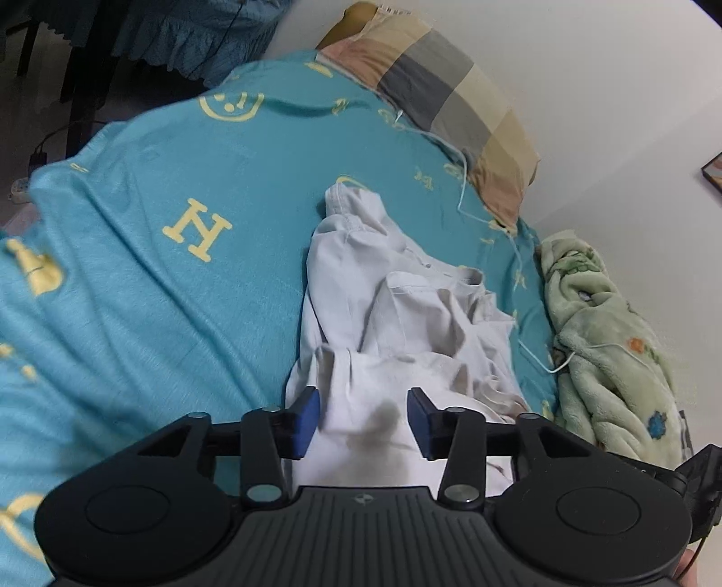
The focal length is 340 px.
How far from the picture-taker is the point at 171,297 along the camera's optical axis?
178 mm

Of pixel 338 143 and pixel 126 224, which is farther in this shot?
pixel 338 143

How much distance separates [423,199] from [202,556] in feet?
1.685

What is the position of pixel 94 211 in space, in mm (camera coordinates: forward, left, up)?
(161, 176, 68)

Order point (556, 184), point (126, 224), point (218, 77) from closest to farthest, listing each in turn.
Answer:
point (126, 224) → point (218, 77) → point (556, 184)

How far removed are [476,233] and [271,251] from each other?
1.513 ft

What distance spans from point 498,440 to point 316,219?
0.260 meters

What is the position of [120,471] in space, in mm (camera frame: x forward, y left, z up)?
(58, 57, -36)

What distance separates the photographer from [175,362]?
16.1 cm

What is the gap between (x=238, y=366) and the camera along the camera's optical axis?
18.5 centimetres

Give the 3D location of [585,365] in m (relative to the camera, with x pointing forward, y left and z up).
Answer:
(0.527, -0.412, -0.093)

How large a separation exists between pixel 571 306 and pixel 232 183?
0.747m

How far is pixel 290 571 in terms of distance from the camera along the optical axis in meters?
0.042

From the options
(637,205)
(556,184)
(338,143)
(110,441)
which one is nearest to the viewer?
(110,441)

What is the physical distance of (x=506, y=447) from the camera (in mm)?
88

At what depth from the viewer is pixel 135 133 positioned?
0.210m

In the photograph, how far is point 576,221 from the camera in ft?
3.772

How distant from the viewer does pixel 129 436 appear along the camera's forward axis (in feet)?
0.395

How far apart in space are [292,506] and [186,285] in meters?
0.169

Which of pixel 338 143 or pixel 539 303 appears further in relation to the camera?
pixel 539 303

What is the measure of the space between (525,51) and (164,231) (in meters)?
1.238

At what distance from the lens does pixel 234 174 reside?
0.260 m

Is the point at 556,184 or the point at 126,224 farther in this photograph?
the point at 556,184
